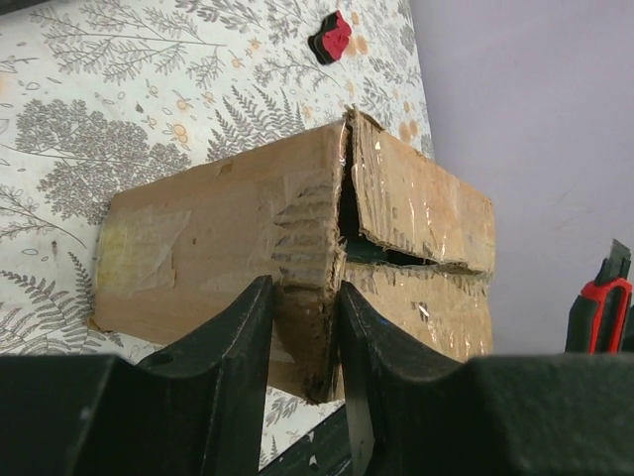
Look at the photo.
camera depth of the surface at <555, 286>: 698 mm.
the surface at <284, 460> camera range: 395 mm.
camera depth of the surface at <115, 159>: 295 mm.
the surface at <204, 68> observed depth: 366 mm.
